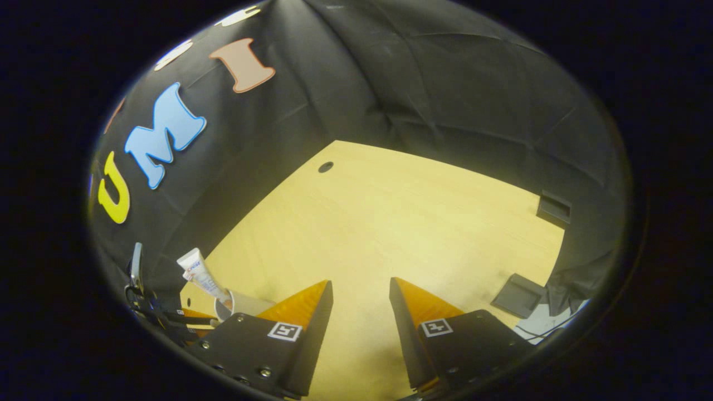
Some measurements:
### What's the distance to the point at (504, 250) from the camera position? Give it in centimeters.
18.7 centimeters

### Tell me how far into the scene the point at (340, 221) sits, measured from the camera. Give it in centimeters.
36.7 centimeters

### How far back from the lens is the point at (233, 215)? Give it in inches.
23.4 inches

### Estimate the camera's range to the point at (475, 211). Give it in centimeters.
24.9 centimeters

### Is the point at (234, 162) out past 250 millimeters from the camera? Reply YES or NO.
YES

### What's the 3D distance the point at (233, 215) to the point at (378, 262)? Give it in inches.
23.3 inches

